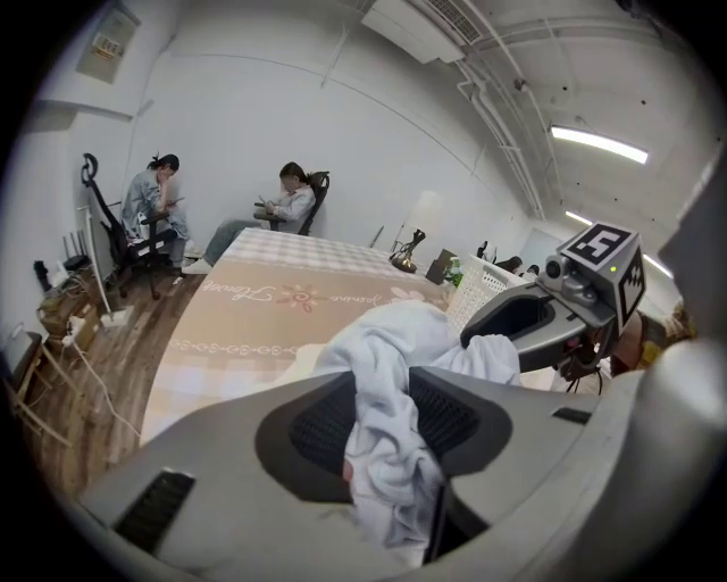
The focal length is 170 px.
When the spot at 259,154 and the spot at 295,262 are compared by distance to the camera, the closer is the spot at 295,262.
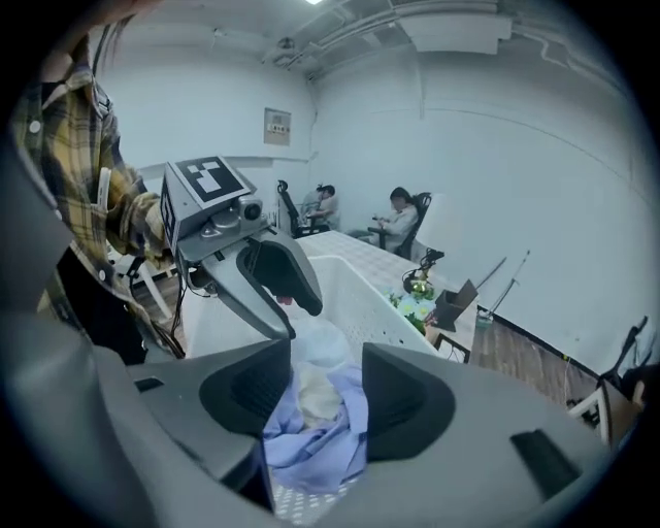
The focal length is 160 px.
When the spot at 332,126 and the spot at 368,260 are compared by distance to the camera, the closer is the spot at 368,260.
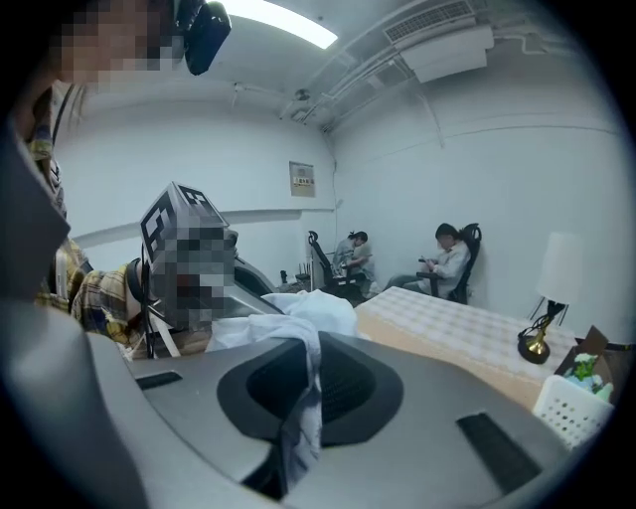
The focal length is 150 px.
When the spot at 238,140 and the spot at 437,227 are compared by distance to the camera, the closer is the spot at 437,227.
